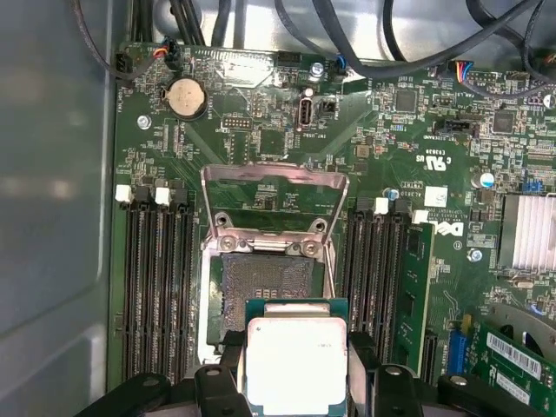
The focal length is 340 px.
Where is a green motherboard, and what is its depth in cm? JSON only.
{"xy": [342, 143], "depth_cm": 19.8}
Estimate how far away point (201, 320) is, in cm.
20.0
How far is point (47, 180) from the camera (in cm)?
14.2
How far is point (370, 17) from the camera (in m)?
0.206
